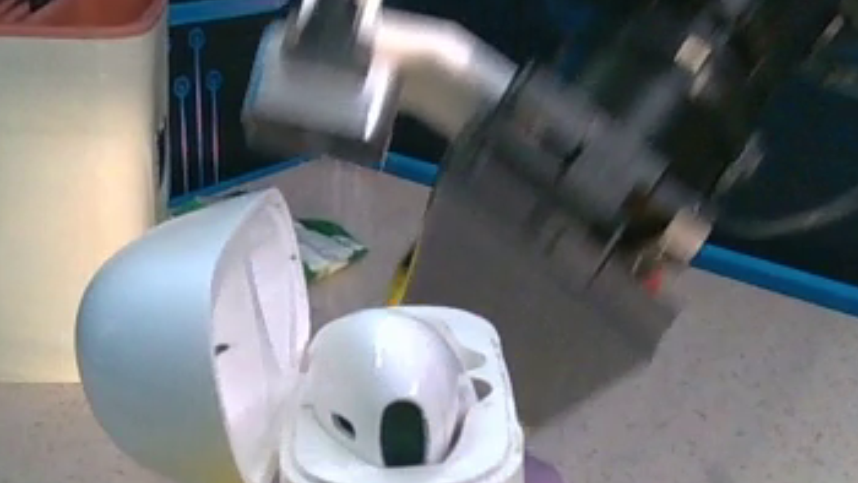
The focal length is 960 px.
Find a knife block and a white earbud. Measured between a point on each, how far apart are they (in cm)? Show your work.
Knife block: pixel (30, 111), depth ~ 46.8 cm
White earbud: pixel (388, 388), depth ~ 7.4 cm
Gap in the image plane ~ 19.4 cm
Depth gap = 46.8 - 7.4 = 39.4 cm
Straight-line distance = sqrt(gap in the image plane**2 + depth gap**2) = sqrt(19.4**2 + 39.4**2) = 43.9 cm
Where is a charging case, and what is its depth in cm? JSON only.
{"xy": [192, 324], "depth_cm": 7.0}
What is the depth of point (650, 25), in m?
0.259
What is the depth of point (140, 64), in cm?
48.3
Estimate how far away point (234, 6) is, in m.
0.841
